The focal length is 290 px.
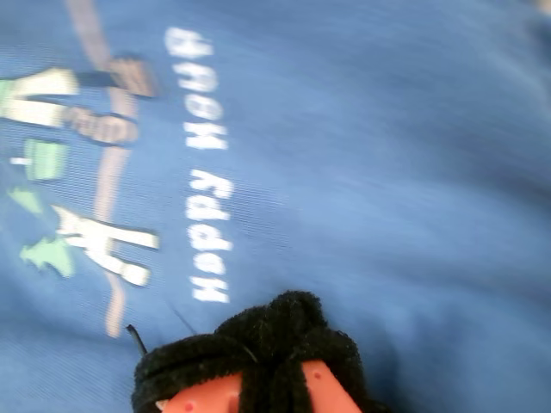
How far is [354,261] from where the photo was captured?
0.11 metres

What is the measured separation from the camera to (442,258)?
0.10 m

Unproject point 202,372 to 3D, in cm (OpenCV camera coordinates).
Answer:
(-1.3, 4.4, 7.7)

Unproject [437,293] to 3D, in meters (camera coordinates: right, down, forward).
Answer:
(0.066, 0.031, 0.103)

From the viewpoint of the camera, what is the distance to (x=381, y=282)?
108mm

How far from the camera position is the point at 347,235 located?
0.11 metres

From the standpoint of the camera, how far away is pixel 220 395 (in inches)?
2.88

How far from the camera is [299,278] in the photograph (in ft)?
0.38

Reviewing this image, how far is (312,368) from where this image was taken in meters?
0.08

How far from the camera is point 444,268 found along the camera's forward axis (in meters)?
0.10

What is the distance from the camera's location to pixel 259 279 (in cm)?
12.0
